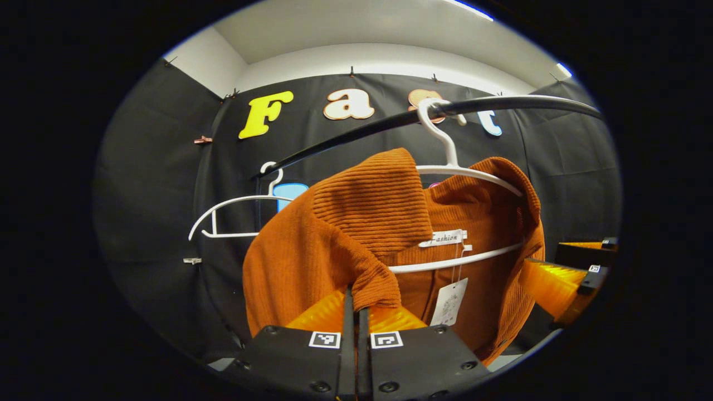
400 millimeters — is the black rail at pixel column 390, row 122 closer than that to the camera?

yes

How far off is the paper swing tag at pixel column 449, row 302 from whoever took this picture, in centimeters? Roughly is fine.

around 16 centimeters

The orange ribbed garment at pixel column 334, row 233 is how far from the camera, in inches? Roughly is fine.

around 5 inches

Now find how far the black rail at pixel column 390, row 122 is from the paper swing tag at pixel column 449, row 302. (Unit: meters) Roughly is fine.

around 0.26 meters

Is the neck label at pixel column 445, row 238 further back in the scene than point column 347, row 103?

no

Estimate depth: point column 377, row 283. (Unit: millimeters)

around 107 millimeters

